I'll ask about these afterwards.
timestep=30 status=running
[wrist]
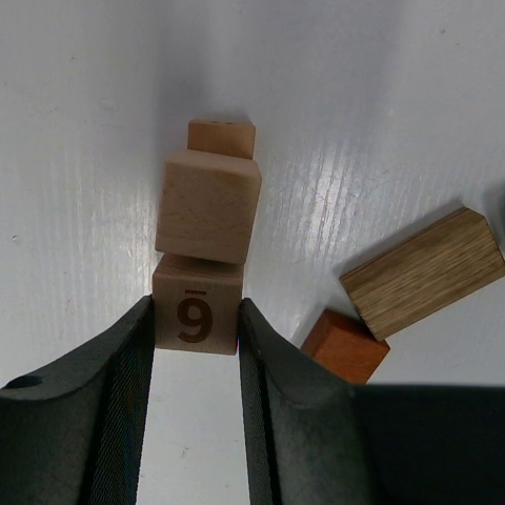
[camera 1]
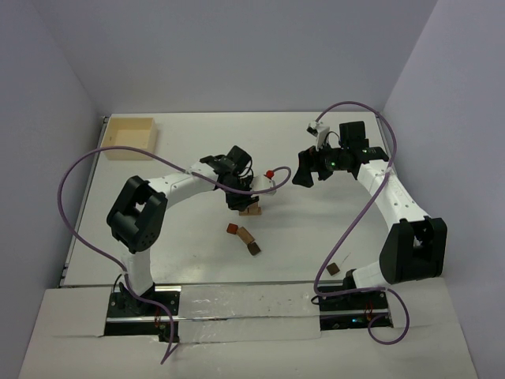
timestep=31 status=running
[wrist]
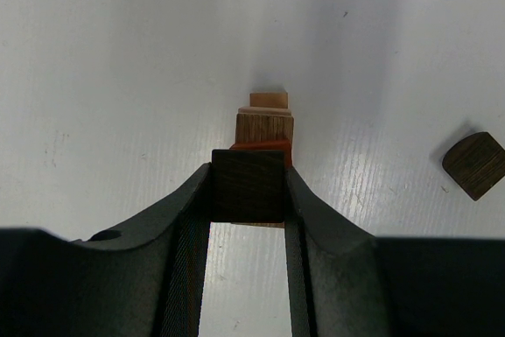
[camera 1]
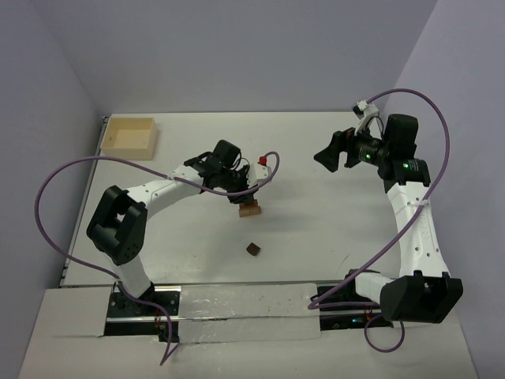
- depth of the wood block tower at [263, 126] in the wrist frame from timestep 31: 17.5 cm.
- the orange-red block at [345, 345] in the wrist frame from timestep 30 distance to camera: 17.9 cm.
